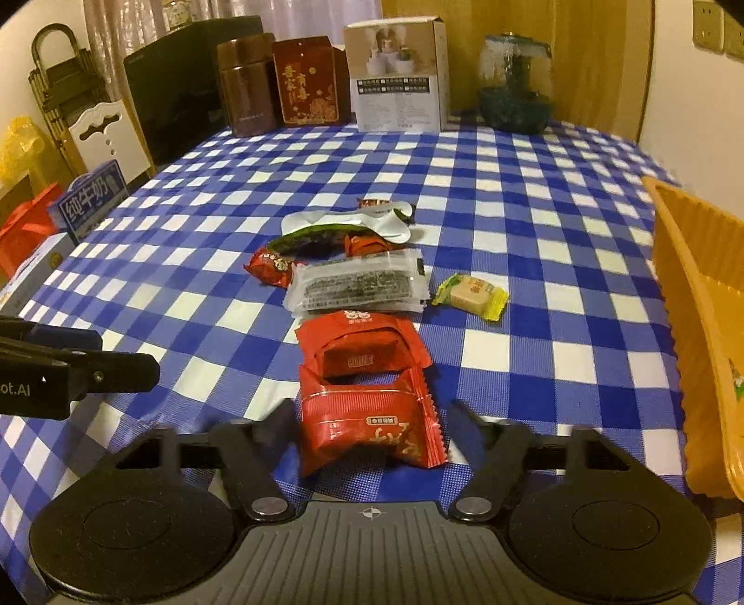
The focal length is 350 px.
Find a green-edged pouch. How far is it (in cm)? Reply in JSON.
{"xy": [316, 237], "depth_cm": 26.4}
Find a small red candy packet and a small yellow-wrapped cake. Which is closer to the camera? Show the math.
Small red candy packet: at (272, 267), depth ≈ 24.5 cm
Small yellow-wrapped cake: at (472, 290), depth ≈ 21.1 cm
Compare the depths: 21.1 < 24.5
Closer: small yellow-wrapped cake
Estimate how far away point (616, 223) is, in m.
0.28
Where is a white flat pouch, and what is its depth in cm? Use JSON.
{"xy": [353, 221], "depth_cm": 25.8}
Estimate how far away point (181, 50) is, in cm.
55.9
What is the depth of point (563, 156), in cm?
39.5
